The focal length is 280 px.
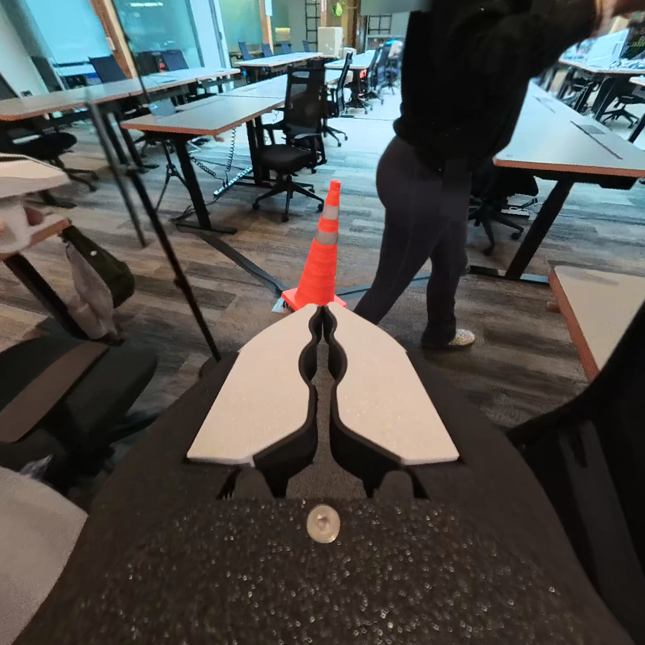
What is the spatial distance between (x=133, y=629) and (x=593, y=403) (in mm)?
655

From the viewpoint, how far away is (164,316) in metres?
1.745

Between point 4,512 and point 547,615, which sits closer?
point 547,615

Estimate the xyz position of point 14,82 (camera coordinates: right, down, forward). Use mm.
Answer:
(-4748, -3702, 4401)

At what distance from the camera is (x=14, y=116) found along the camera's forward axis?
223.1cm

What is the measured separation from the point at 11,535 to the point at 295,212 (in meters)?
2.810

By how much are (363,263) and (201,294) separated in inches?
45.88

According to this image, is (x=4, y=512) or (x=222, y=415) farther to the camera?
(x=4, y=512)

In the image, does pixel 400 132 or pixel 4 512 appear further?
pixel 400 132

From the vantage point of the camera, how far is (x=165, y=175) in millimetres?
3471

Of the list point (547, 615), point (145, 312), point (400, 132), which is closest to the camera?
point (547, 615)

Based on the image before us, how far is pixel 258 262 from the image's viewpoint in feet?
6.996

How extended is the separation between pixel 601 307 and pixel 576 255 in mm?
2056

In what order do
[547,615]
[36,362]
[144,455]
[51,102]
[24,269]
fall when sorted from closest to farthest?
[547,615], [144,455], [36,362], [24,269], [51,102]

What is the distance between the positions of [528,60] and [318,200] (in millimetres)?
2545

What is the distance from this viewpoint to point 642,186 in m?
3.080

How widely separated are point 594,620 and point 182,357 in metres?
1.684

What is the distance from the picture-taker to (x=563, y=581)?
4.6 centimetres

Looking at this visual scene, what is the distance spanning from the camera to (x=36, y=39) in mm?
4301

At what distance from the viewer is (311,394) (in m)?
0.080

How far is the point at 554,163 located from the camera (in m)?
1.407

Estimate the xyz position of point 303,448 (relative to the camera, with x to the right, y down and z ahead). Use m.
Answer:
(-0.005, 0.032, 0.071)

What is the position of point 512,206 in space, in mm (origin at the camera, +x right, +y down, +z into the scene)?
(1778, -1099, 2673)
